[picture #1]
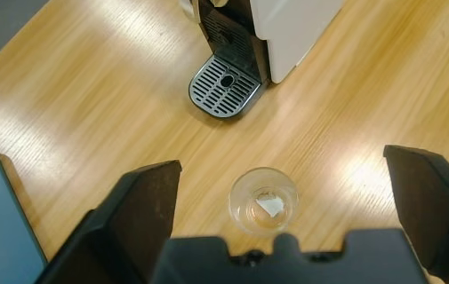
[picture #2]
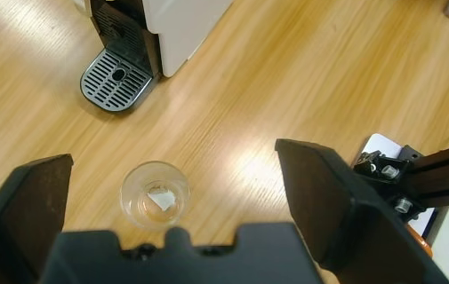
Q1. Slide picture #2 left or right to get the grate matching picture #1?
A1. Right

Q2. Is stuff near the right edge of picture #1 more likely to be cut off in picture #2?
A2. No

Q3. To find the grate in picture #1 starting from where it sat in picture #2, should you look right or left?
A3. Right

